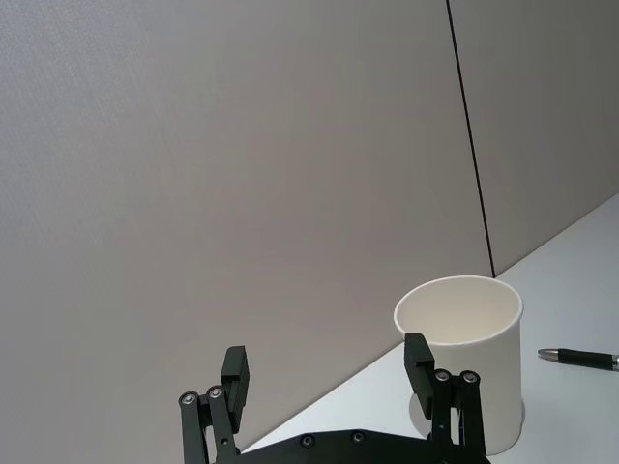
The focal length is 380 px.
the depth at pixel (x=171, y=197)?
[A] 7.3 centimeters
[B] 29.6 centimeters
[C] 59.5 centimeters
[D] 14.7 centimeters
B
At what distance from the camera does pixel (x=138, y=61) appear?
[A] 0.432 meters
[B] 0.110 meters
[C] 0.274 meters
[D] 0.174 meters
C
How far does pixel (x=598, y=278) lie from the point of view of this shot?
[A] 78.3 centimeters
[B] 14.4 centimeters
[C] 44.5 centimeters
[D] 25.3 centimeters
C
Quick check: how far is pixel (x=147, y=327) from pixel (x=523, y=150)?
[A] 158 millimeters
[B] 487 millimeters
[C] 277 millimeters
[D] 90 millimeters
B
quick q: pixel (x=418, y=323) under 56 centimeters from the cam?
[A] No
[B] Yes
B
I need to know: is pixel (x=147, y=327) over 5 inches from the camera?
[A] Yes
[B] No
A
